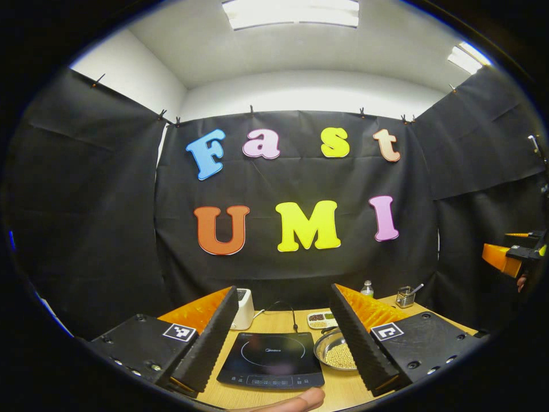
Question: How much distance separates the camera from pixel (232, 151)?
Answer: 42.5 in

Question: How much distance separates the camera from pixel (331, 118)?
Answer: 44.1 in

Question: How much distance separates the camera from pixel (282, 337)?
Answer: 19.5 in

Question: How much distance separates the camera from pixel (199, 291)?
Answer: 34.6 in

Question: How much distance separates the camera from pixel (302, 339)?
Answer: 18.7 in

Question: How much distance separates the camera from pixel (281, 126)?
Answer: 44.2 in

